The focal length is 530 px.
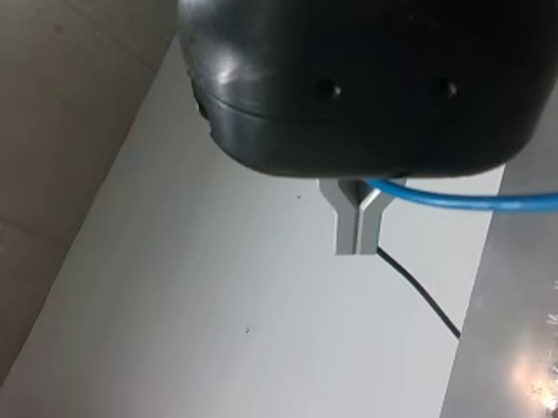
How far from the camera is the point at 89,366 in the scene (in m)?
1.82

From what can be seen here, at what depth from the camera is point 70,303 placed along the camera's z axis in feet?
6.93

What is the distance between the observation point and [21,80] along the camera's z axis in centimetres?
218.9

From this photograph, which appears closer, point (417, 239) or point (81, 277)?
point (417, 239)

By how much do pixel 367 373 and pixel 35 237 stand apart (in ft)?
5.41

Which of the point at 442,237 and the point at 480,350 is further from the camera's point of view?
the point at 442,237

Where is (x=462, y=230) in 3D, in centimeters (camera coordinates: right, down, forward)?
(40.8, 4.8, 115.3)

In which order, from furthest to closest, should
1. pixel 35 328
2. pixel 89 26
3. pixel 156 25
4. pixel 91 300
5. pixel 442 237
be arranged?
pixel 156 25, pixel 89 26, pixel 35 328, pixel 91 300, pixel 442 237

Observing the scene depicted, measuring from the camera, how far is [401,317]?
114.5 cm

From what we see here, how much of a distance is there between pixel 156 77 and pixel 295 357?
5.805 feet

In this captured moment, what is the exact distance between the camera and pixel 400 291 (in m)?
1.18

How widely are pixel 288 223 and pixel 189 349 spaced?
0.46 m

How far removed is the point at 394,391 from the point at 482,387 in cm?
84.8

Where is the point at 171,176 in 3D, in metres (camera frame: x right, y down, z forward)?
(-0.410, -0.123, 2.075)

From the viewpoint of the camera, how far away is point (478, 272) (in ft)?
1.06

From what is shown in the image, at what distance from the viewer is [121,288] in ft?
6.36

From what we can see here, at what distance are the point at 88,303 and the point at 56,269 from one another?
0.38 m

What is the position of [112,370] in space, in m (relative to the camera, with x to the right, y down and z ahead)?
(-0.533, 0.519, 1.732)

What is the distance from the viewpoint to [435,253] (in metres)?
1.17

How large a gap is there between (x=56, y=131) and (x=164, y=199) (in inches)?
24.82

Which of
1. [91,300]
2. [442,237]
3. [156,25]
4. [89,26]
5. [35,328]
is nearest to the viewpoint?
[442,237]

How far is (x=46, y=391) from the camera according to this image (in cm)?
191.2

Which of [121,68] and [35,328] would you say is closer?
[35,328]
